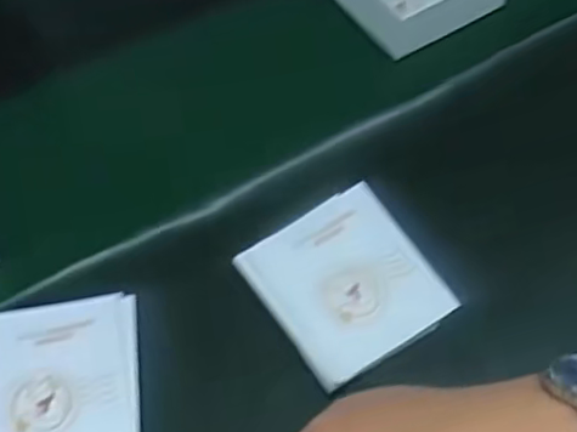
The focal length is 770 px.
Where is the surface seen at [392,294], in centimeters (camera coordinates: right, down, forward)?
(5.6, 4.2, 40.4)

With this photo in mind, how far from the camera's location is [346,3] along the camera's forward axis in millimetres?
559

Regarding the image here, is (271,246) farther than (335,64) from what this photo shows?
No

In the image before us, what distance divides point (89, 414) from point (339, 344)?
0.440 feet

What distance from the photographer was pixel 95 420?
1.301ft

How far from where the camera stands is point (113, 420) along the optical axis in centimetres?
39.6

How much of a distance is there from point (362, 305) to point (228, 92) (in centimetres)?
21.8

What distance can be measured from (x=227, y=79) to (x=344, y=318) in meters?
0.23

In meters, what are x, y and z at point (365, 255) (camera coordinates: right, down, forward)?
(0.042, 0.022, 0.416)

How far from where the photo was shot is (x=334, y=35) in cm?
55.6

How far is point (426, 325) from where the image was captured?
395 mm

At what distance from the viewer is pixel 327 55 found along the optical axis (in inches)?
21.74

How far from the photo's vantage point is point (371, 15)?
545 mm

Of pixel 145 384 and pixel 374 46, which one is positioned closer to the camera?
pixel 145 384

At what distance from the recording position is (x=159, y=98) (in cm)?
55.4

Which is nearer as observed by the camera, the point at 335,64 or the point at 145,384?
the point at 145,384

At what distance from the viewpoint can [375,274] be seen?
411mm

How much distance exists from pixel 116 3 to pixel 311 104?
13.11 inches

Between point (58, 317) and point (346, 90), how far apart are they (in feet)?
0.81

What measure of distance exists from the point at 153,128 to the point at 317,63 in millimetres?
123

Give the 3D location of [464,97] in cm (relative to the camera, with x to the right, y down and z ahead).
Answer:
(11.5, -7.7, 50.3)
